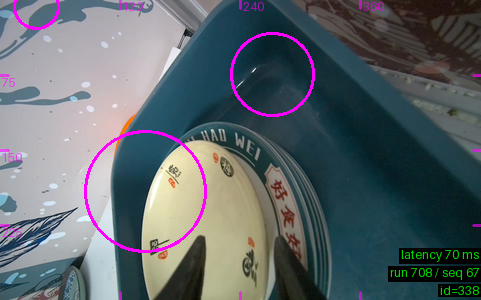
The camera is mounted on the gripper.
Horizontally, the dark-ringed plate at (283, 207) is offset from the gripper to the right.
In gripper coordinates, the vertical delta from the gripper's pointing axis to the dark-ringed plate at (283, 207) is 0.007 m up.
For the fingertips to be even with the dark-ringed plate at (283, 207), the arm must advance 0.018 m.
